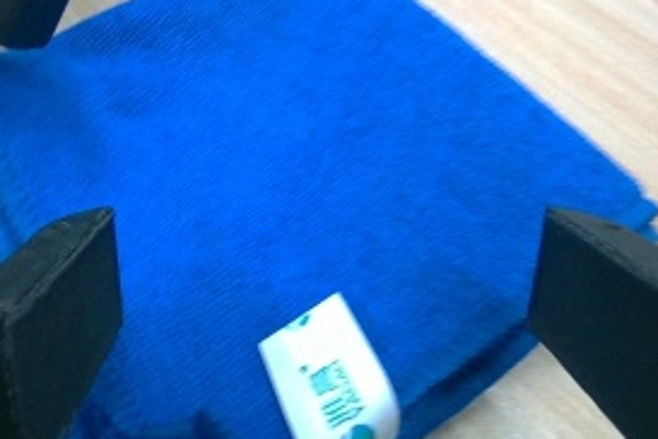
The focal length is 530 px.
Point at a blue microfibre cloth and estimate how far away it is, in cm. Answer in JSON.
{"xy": [319, 157], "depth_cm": 14.0}
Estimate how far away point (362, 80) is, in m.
0.149
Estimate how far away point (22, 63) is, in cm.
14.9
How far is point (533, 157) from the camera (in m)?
0.129
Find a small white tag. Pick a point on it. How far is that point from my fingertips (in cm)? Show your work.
Where the fingertips would meet: at (322, 230), depth ~ 11.2 cm
Small white tag: at (329, 379), depth ~ 10.1 cm
Forward = object depth - fingertip depth = 10.1 - 11.2 = -1.1 cm
Right of the fingertips ~ 0.0 cm
Down from the fingertips ~ 2.8 cm
Total distance = sqrt(forward**2 + right**2 + down**2) = sqrt((-1.1)**2 + 0.0**2 + 2.8**2) = 3.0 cm
